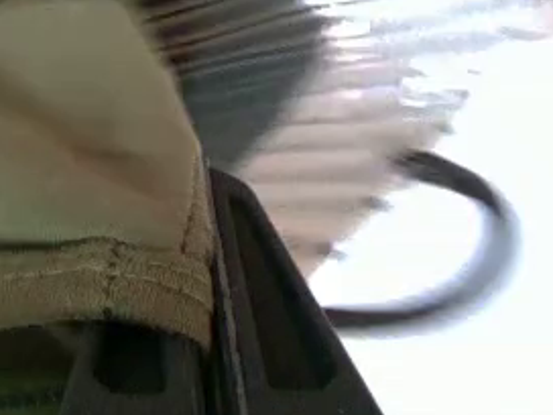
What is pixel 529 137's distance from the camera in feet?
2.567

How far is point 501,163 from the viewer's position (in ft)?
2.576

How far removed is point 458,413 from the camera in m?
0.696

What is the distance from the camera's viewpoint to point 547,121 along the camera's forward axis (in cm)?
77.8

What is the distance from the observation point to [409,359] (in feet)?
2.467

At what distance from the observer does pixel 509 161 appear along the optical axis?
0.785 m

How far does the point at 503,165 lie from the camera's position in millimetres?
782
